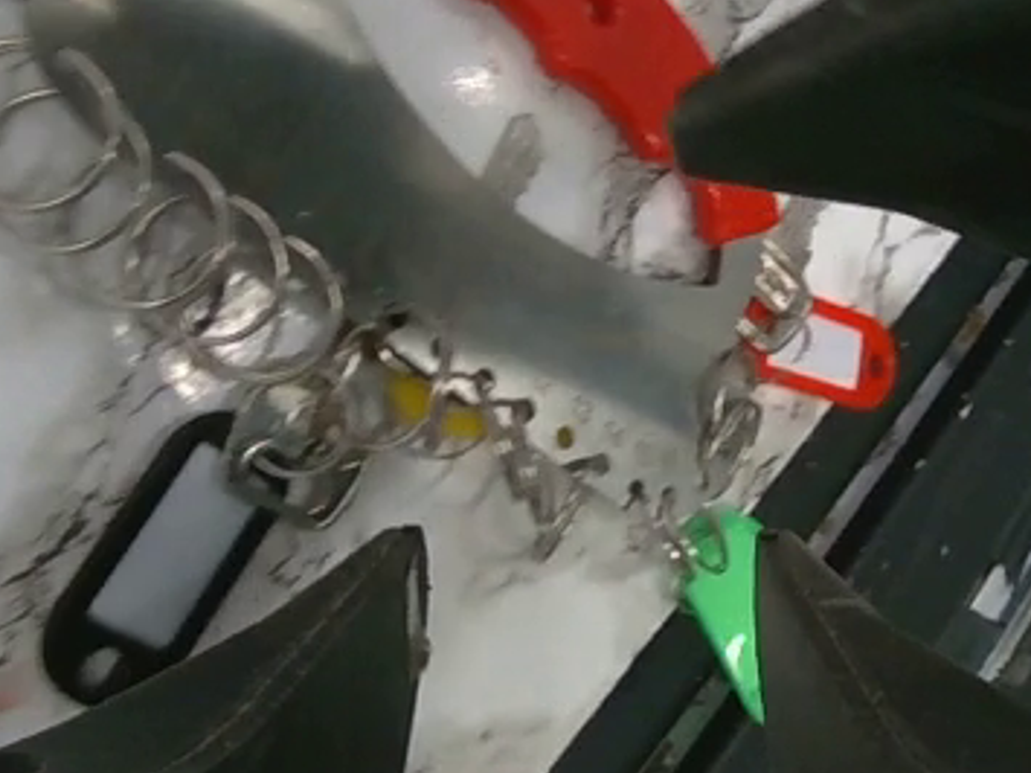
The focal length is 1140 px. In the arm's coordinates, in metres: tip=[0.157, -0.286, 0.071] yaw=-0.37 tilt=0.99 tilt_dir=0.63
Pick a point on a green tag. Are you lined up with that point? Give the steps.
Green tag: pixel (721, 591)
Where the gripper would land if lowered straight down: (379, 502)
Gap right in the image ~ 0.077 m
Gap up in the image ~ -0.027 m
Image right, in the arm's axes = (cos(yaw), sin(yaw)) = (cos(-0.37), sin(-0.37)) = (0.932, -0.362)
Image up, in the arm's axes = (-sin(yaw), cos(yaw)) = (0.362, 0.932)
Move = gap right * image right + gap up * image up = 0.077 * (0.932, -0.362) + (-0.027) * (0.362, 0.932) = (0.062, -0.053) m
Target = tip + move = (0.157, -0.286) + (0.062, -0.053) = (0.219, -0.339) m
Length of the move = sqrt(0.062**2 + (-0.053)**2) = 0.082 m
Lined up (within 0.02 m)? 0.082 >= 0.02, so no
